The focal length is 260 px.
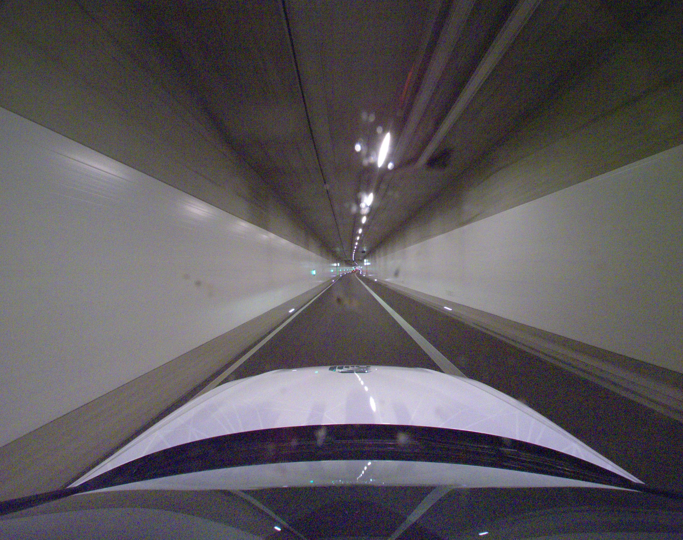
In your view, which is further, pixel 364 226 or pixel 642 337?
pixel 364 226

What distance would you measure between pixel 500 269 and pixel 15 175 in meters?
9.22

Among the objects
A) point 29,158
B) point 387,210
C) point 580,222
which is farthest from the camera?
point 387,210

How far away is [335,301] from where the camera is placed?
477 inches

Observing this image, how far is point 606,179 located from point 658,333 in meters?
2.49

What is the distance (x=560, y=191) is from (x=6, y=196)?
8.14 metres

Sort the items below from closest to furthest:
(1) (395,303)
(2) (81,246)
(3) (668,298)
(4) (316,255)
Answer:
(2) (81,246)
(3) (668,298)
(1) (395,303)
(4) (316,255)

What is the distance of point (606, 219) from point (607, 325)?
179 centimetres

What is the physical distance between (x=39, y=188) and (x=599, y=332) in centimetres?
812

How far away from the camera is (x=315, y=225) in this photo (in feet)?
64.8

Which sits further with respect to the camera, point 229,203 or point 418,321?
point 418,321

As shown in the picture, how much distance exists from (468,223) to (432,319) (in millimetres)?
4070

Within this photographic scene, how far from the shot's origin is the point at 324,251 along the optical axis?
110 feet

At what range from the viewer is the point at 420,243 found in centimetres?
1560

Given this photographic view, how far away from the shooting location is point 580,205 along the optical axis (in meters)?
4.83

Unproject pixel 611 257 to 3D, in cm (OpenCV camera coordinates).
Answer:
(448, -19, 432)

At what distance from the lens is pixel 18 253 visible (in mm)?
2413

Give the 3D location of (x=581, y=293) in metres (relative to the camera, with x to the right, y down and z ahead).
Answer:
(4.50, 0.47, 4.88)

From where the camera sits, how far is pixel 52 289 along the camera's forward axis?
8.77ft

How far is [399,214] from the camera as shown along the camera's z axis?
55.5ft

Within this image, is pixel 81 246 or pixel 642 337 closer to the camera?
pixel 81 246

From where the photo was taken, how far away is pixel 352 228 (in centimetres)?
2231

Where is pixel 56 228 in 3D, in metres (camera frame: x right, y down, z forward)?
(-3.10, -0.42, 2.73)
